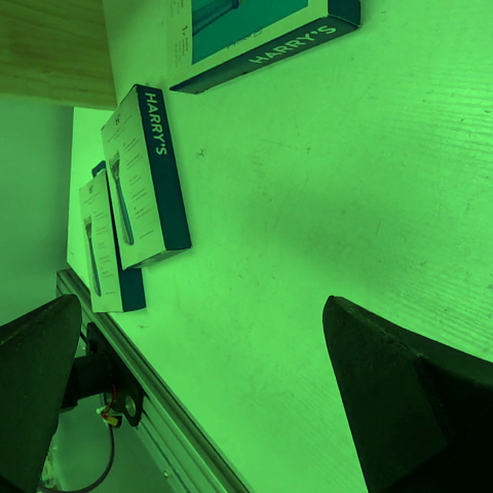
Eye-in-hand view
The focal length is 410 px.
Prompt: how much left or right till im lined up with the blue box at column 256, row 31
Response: right by 4.2 centimeters

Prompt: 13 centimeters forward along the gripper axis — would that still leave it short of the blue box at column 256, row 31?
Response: yes

